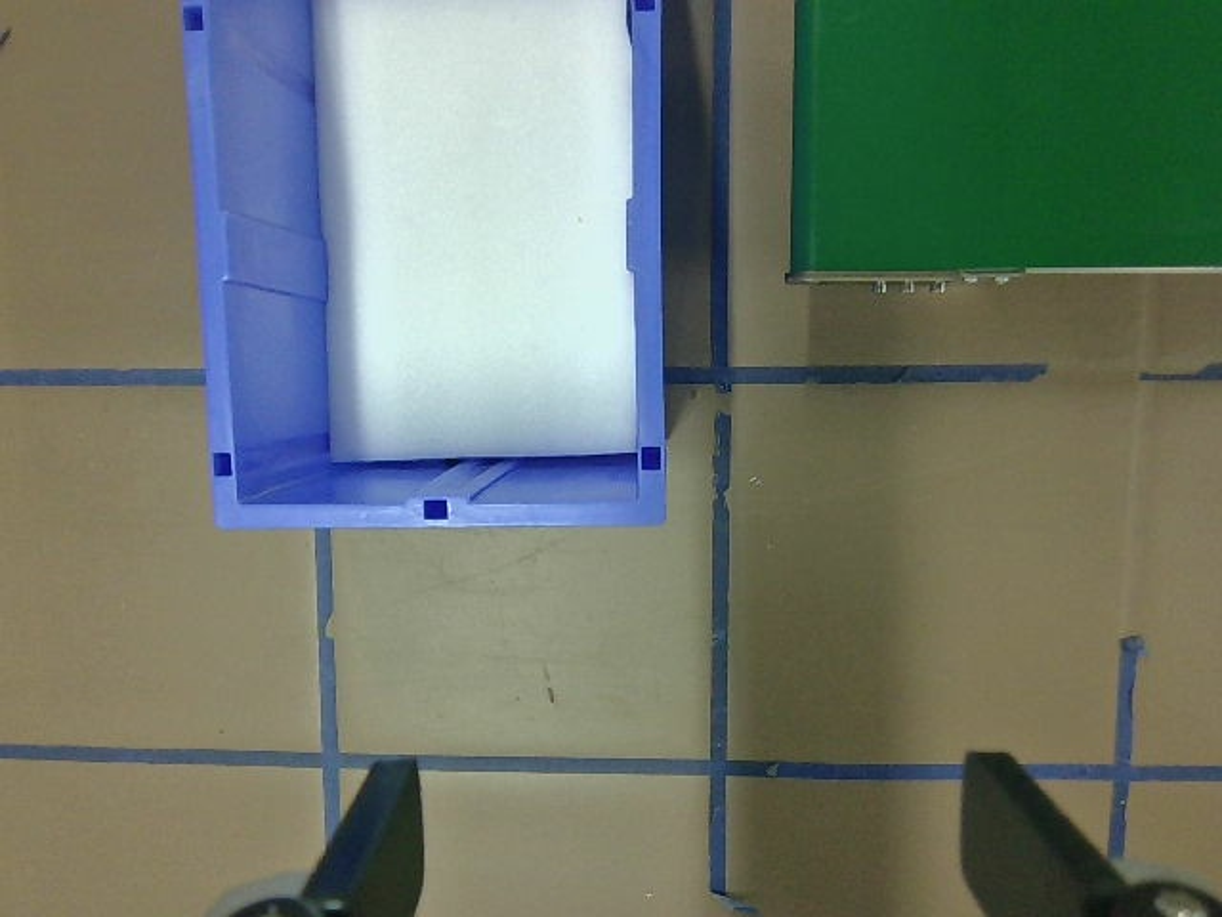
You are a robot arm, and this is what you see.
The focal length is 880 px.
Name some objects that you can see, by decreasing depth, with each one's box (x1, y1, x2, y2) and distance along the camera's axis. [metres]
1. white foam sheet: [315, 0, 636, 460], 0.479 m
2. green box: [789, 0, 1222, 283], 0.424 m
3. blue plastic bin: [183, 0, 666, 529], 0.410 m

